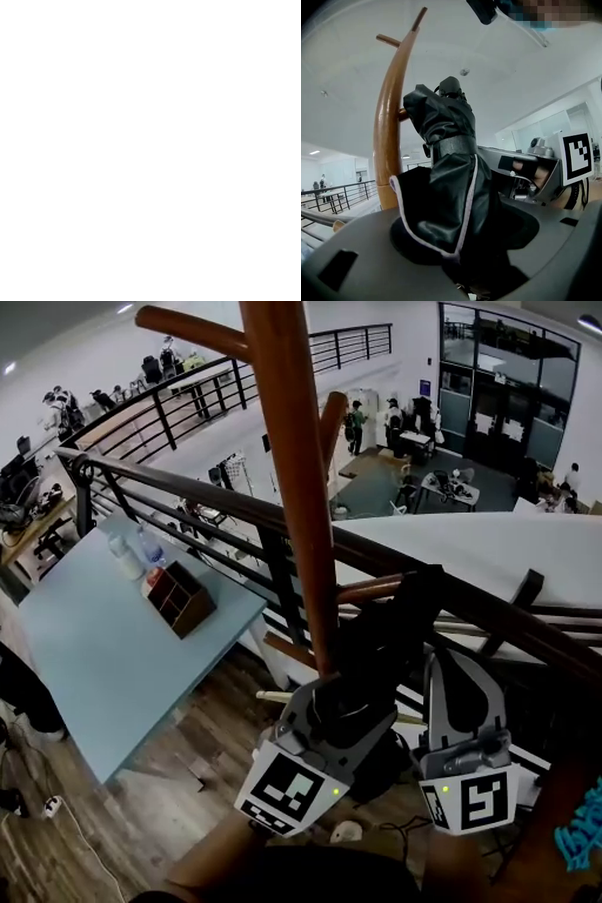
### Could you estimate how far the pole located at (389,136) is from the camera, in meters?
About 0.10 metres from the camera.

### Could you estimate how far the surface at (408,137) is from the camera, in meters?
About 5.38 metres from the camera.

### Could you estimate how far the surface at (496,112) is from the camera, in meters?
About 3.05 metres from the camera.

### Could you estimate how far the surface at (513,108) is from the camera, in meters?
About 2.36 metres from the camera.

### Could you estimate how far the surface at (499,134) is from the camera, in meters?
About 3.92 metres from the camera.

